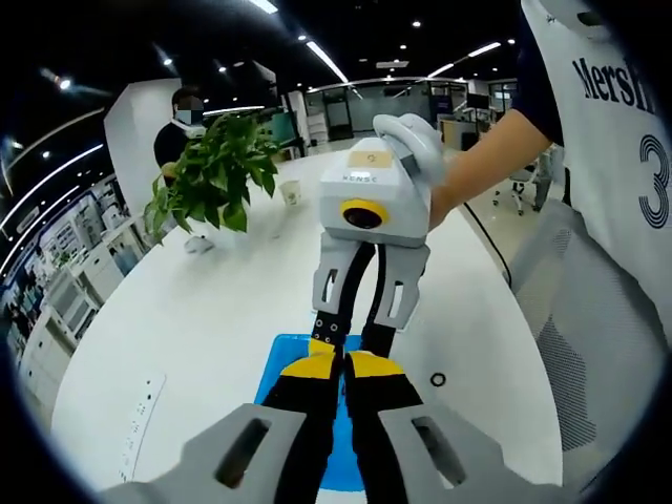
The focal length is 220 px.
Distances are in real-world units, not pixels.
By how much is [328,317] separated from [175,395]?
31.0cm

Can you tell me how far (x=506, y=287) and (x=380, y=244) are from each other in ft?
0.934

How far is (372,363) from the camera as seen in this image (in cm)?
9.6

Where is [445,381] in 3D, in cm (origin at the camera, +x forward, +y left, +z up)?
(20.9, -12.3, -14.9)

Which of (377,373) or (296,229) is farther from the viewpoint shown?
(296,229)

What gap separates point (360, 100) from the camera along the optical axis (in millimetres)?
5198

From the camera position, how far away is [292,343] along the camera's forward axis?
0.250 metres

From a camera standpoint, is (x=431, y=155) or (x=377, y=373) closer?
(x=377, y=373)

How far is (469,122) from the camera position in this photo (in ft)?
12.732

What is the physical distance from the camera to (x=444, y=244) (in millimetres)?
420

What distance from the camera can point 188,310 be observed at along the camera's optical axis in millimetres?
383

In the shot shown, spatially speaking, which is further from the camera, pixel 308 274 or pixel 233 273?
pixel 233 273

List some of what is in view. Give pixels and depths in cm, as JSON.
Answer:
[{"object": "container", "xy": [275, 362], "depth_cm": 22.7}, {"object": "potted plant", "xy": [210, 177], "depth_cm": 37.5}, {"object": "person", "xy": [187, 104], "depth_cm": 84.7}]

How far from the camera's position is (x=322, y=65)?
3957mm

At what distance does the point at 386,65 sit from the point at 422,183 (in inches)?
248.53

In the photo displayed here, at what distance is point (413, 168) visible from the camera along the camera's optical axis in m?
0.122

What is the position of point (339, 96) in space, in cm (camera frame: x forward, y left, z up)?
(519.0, 3.8, 452.7)

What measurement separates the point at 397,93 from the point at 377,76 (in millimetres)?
771
